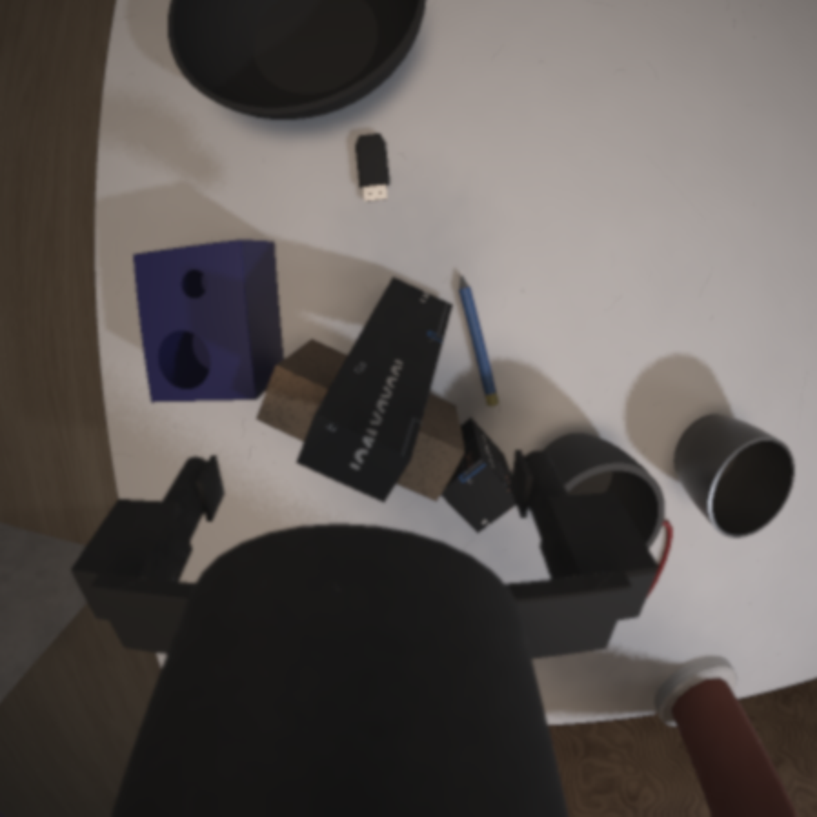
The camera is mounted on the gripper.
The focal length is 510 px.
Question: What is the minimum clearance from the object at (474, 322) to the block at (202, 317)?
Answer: Approximately 4.6 inches.

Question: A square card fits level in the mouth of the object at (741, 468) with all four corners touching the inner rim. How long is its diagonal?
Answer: Approximately 2.7 inches.

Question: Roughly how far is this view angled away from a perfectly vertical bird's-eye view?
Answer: Approximately 17 deg.

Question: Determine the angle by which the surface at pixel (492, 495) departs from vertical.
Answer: Approximately 90 deg.

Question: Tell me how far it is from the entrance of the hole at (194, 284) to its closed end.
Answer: Approximately 1.1 inches.

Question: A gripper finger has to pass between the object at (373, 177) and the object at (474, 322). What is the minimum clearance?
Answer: Approximately 2.5 inches.

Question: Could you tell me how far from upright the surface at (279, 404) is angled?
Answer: Approximately 90 deg.

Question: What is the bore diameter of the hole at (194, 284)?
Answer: Approximately 0.7 inches.

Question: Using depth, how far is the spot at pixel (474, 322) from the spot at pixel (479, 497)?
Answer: Approximately 4.3 inches.

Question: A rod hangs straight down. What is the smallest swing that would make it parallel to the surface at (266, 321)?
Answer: Approximately 0 deg.

